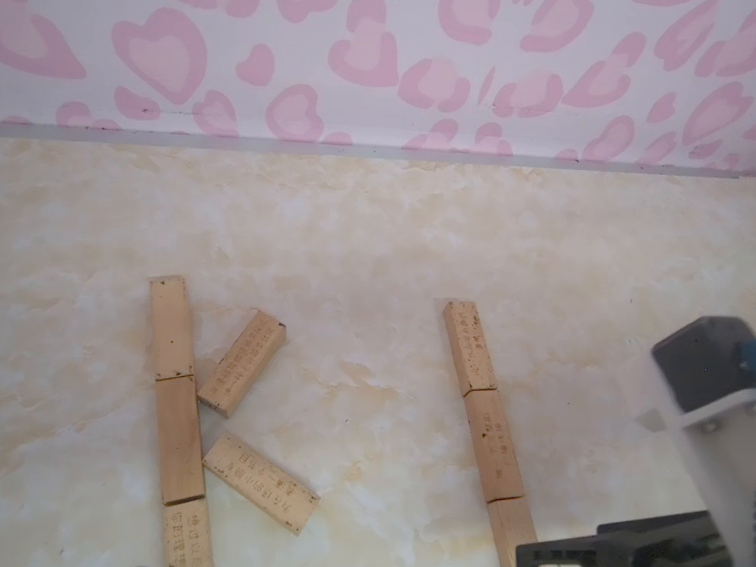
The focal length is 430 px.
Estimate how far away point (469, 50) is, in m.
0.411
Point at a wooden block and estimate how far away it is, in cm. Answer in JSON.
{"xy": [245, 470], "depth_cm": 27.5}
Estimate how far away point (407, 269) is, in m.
0.390
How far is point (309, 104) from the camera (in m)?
0.433
